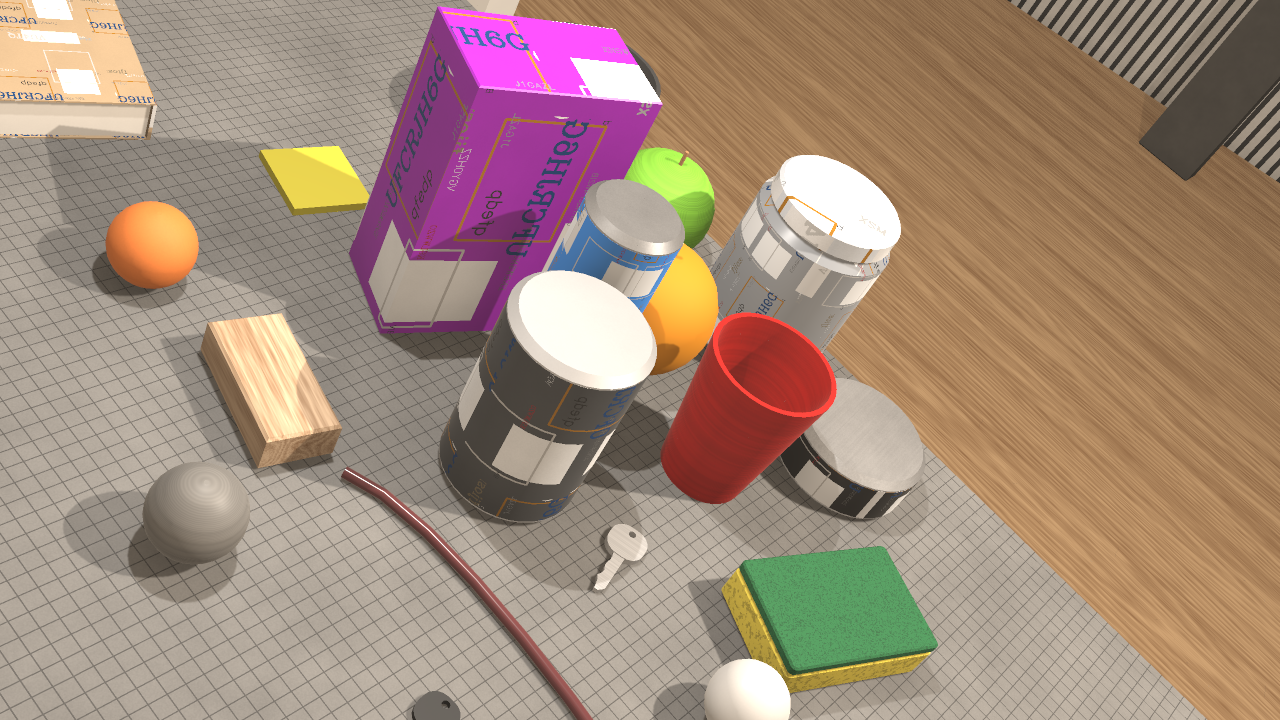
(1) Estimate the physical length of the can @ (546, 395) from the picture. In centimetres, please.
Solution: ~12.5 centimeters
(2) narrower than 11 centimeters, the sponge @ (828, 617)? Answer yes or no.
Solution: yes
(3) Test: the ball @ (196, 513) width greater than 2 centimeters? Answer yes or no.
Solution: yes
(4) Does the can @ (546, 395) measure less than 3 centimeters from side to side? Answer yes or no.
Solution: no
(5) distance from camera to the box @ (493, 163), in centimetres?
Solution: ~61.6 centimeters
